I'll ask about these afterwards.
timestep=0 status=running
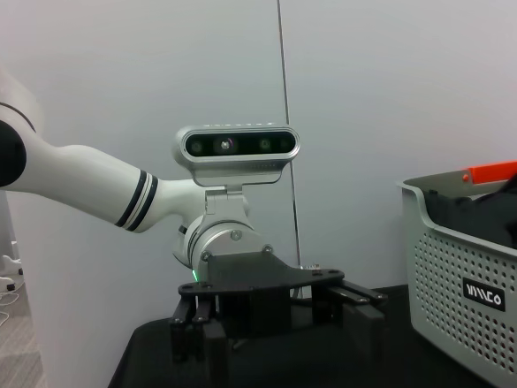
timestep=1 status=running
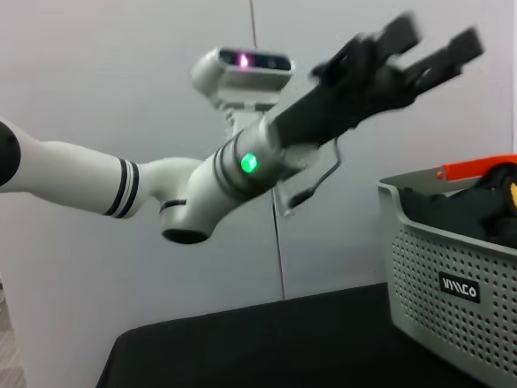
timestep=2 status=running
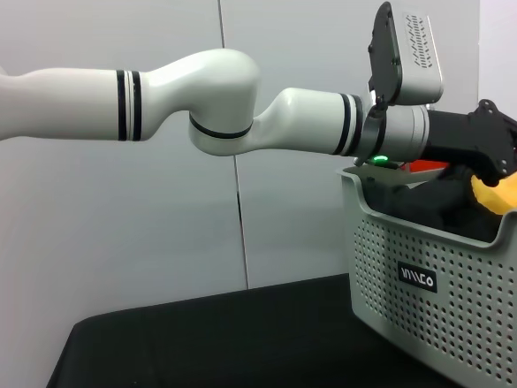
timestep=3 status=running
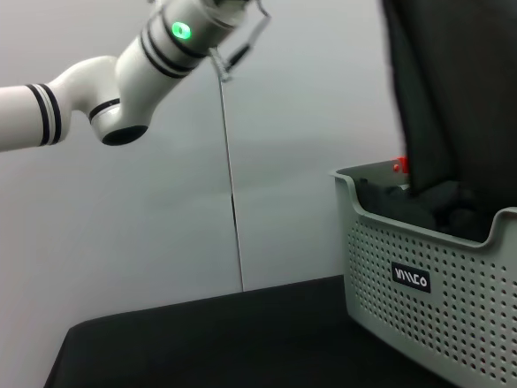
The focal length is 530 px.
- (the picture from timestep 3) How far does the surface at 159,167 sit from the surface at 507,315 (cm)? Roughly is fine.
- 49 centimeters
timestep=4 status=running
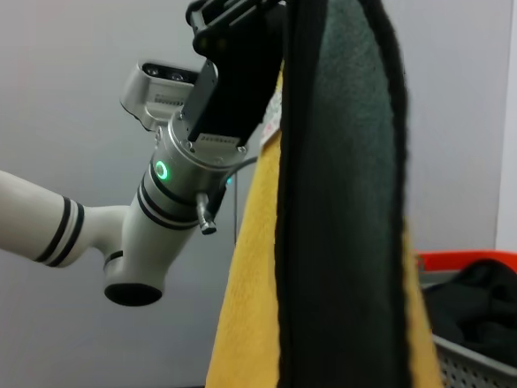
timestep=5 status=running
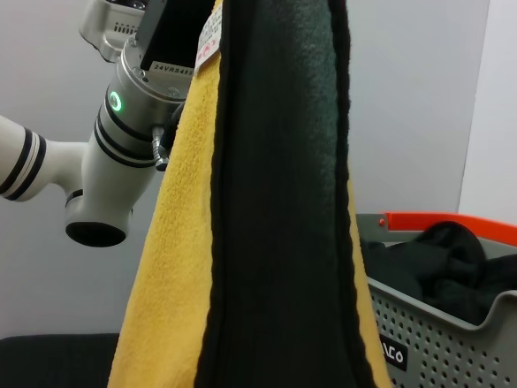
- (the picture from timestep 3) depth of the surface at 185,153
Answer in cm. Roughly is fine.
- 76 centimeters
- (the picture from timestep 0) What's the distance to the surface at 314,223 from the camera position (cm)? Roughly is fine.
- 80 centimeters
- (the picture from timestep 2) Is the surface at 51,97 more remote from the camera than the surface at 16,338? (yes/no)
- no
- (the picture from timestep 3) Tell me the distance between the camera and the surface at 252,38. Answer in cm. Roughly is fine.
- 75 centimeters
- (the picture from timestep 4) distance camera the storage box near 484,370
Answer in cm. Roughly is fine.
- 40 centimeters
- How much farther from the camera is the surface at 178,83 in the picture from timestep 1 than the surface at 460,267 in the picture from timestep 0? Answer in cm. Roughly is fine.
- 20 centimeters
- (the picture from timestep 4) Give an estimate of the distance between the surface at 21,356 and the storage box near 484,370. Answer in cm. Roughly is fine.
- 55 centimeters
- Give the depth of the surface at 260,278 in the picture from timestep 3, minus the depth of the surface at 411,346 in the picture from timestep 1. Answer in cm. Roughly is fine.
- 19 centimeters
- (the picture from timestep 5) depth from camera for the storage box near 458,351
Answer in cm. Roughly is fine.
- 40 centimeters
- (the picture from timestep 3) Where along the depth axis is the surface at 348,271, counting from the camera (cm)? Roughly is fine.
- 65 centimeters
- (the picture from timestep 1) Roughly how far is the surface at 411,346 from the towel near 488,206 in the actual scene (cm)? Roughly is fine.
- 19 centimeters
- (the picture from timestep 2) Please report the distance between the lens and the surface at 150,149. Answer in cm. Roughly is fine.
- 75 centimeters
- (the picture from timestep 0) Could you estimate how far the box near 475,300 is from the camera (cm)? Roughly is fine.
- 53 centimeters
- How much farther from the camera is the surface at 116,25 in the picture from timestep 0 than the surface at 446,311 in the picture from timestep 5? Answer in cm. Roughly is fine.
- 30 centimeters
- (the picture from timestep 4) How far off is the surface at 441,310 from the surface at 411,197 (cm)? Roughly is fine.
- 28 centimeters
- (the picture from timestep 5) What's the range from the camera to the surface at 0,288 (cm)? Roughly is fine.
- 67 centimeters
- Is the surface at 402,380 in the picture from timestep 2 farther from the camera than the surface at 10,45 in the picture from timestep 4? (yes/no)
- no
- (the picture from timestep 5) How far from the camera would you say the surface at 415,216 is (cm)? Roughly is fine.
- 69 centimeters
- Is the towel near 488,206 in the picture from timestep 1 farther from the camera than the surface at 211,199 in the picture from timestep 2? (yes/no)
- no
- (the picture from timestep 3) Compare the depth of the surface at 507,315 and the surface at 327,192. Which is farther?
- the surface at 327,192
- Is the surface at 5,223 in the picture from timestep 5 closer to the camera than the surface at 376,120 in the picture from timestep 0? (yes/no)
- yes
